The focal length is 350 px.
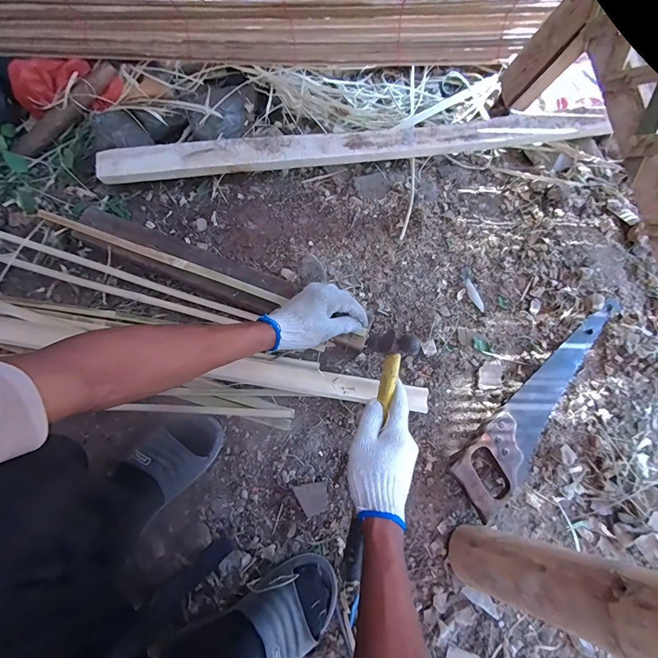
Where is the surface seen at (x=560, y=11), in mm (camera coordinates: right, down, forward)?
(238, -327, 356)

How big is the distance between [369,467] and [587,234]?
0.593 meters

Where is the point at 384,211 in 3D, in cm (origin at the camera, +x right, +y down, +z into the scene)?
(10.4, -22.1, 65.4)

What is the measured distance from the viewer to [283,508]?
557 mm

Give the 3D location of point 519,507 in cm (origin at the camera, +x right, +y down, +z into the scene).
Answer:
(29.8, 27.9, 54.3)

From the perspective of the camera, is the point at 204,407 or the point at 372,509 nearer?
the point at 372,509

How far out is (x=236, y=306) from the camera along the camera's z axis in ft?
1.971

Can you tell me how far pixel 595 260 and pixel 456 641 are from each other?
0.652 metres

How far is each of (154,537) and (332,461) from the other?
29.5cm

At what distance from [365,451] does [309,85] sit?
25.13 inches

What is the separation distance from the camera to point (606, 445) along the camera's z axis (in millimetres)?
553

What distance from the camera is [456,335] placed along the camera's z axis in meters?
0.602

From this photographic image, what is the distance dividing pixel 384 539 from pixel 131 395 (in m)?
0.299

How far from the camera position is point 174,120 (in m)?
0.660

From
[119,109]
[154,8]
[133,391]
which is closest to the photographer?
[133,391]

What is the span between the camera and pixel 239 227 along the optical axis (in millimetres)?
658

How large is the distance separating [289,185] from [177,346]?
1.409 ft

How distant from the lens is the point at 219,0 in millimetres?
550

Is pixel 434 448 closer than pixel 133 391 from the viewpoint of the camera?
No

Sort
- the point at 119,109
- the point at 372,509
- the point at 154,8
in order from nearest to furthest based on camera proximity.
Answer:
1. the point at 372,509
2. the point at 154,8
3. the point at 119,109

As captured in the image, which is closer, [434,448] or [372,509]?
[372,509]

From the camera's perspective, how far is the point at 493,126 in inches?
24.43

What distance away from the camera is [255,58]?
2.006ft
